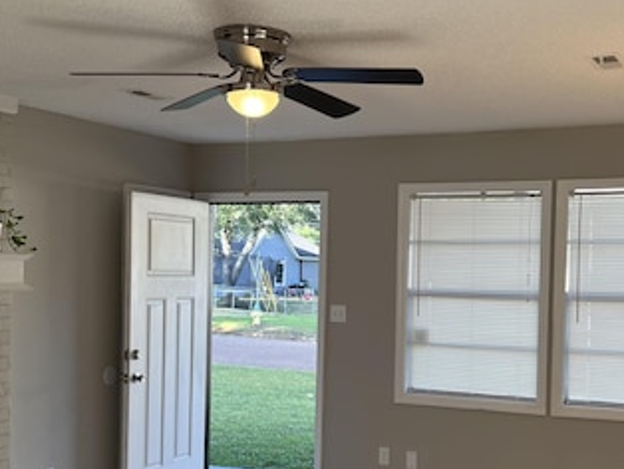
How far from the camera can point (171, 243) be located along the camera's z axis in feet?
20.3

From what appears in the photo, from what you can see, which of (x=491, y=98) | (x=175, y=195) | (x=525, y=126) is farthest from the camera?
(x=175, y=195)

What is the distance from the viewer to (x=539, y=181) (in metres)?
5.57

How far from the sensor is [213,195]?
6.67 meters

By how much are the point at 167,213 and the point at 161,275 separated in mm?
397

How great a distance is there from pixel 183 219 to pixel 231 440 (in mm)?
3393

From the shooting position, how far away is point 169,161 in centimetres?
653

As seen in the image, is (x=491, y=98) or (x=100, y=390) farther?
(x=100, y=390)

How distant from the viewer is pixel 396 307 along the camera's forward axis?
5992 mm

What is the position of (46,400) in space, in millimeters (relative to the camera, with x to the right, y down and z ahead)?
(-1512, 952, 5421)

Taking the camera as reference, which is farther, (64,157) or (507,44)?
(64,157)

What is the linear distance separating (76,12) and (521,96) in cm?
221

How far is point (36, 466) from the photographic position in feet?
17.4

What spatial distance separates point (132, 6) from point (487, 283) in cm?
319

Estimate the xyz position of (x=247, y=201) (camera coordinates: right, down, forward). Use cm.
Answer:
(-44, -22, 650)

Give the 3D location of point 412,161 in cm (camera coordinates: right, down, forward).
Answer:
(64, -46, 597)

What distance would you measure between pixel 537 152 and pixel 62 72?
275 cm

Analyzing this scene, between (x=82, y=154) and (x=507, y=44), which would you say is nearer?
(x=507, y=44)

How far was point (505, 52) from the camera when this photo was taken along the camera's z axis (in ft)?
12.2

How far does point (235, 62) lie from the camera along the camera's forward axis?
3.37 m

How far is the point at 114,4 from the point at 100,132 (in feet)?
8.82

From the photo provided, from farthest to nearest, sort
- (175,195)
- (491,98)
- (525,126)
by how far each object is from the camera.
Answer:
1. (175,195)
2. (525,126)
3. (491,98)

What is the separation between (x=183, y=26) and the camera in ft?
11.5
